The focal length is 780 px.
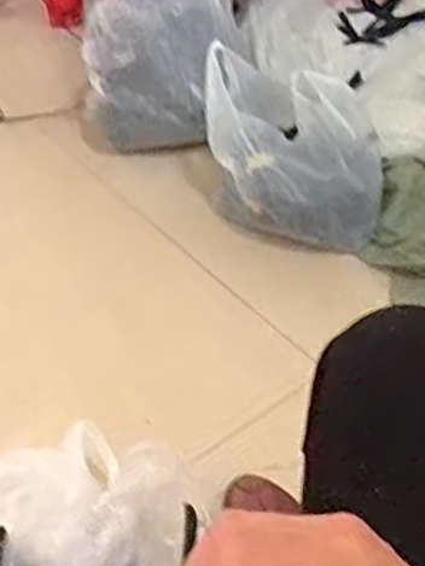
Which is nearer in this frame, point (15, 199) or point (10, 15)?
point (15, 199)

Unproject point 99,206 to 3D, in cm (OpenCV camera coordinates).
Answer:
(-19.6, -13.1, 135.7)

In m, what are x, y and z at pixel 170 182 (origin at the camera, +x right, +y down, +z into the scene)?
(-0.075, -0.179, 1.410)

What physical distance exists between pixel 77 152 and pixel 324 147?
0.463 meters

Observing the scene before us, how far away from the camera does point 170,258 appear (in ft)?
4.268

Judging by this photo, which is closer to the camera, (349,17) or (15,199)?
(15,199)

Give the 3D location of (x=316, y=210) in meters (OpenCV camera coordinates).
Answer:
(0.167, -0.116, 1.276)

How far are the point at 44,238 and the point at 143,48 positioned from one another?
395mm

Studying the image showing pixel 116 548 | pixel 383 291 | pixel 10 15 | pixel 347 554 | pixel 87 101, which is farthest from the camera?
pixel 10 15

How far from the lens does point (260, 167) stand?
1.282 metres

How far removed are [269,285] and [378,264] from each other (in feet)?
0.610

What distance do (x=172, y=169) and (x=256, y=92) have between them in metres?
0.205

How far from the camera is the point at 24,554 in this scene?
0.851 meters

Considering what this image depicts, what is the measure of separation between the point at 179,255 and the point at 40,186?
29.7 centimetres

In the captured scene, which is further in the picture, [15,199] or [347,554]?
[15,199]

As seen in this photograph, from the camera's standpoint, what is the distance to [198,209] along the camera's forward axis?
137.9cm

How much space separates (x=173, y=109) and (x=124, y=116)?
0.099 m

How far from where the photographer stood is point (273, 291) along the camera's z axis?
4.092 feet

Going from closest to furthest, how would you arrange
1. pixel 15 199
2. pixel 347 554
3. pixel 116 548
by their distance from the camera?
pixel 347 554 < pixel 116 548 < pixel 15 199

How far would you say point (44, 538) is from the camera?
2.807ft

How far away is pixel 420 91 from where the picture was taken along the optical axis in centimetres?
140.6

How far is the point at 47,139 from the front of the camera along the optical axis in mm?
1528

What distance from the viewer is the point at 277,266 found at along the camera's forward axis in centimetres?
129.4
